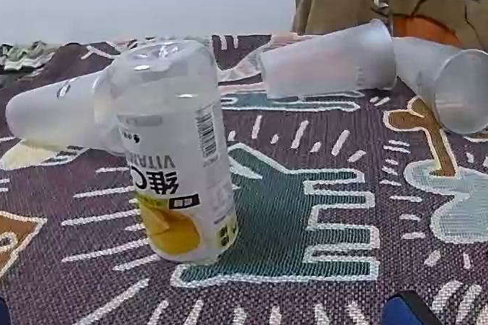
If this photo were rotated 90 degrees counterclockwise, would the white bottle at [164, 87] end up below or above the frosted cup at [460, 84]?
below
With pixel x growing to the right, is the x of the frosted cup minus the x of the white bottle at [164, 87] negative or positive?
positive
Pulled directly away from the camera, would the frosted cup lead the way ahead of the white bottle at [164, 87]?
yes
